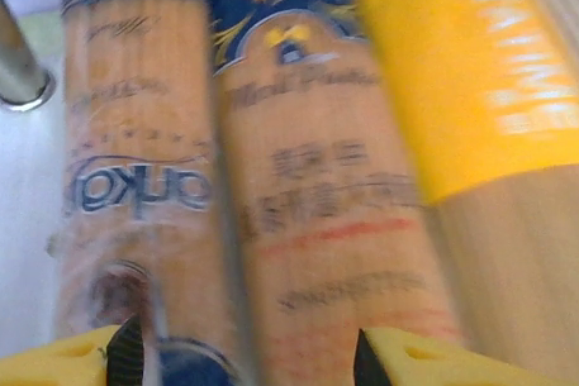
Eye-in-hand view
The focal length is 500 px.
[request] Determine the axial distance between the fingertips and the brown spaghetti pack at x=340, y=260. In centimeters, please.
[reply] 6.2
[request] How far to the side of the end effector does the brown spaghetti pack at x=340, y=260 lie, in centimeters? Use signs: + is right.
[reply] +3.0
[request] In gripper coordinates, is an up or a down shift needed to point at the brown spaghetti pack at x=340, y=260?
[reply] down
